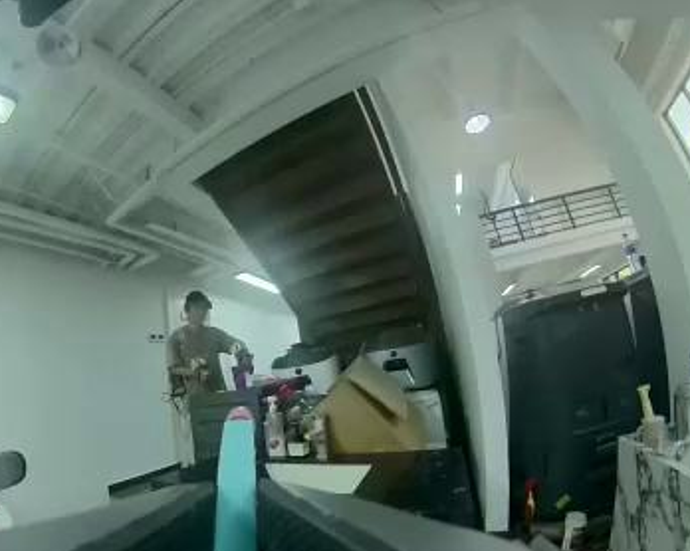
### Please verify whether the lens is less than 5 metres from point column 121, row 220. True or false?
true

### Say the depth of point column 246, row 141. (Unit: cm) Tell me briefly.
Seen from the camera, point column 246, row 141 lies at a depth of 180.0 centimetres.

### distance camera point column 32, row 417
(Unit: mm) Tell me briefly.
Measured from the camera, point column 32, row 417 is 1194 millimetres away.

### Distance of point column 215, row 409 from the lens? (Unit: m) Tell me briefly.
The z-distance from the camera to point column 215, row 409 is 1.388 metres.

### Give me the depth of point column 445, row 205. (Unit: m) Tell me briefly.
The depth of point column 445, row 205 is 1.407 metres.

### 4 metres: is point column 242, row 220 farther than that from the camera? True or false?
false

